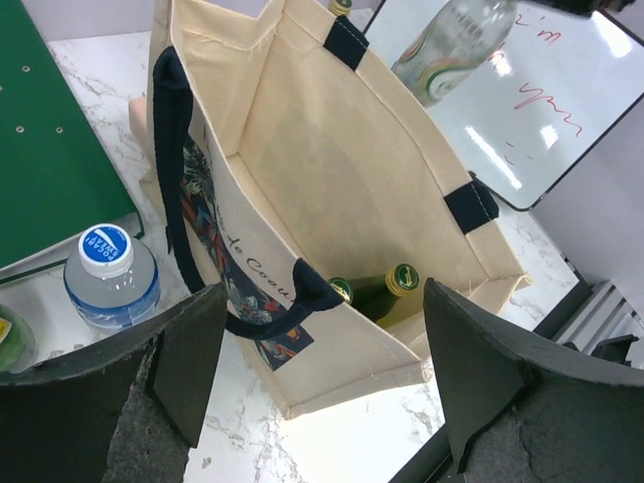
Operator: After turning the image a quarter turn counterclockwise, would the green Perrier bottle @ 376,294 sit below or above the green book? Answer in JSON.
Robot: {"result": "above"}
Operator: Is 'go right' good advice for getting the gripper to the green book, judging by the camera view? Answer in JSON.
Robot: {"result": "no"}
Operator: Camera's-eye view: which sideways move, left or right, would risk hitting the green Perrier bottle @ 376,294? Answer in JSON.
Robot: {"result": "right"}
